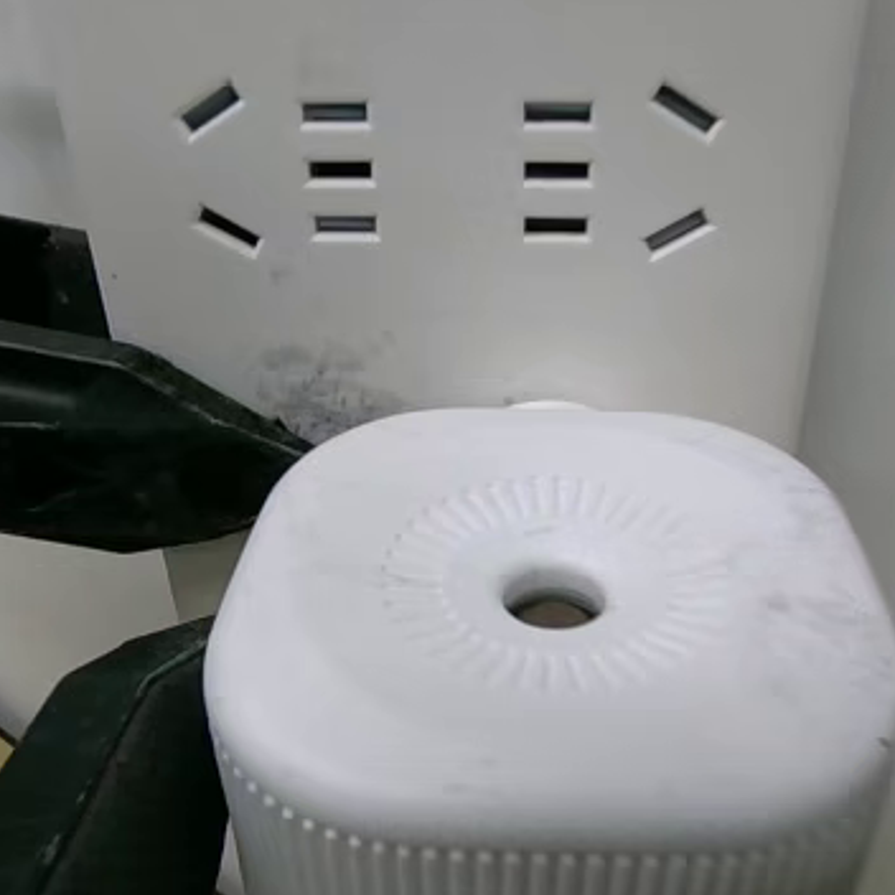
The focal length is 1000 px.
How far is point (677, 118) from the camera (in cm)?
10.5
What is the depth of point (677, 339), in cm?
11.9
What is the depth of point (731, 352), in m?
0.121
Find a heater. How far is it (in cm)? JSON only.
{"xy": [558, 685], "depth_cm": 7.3}
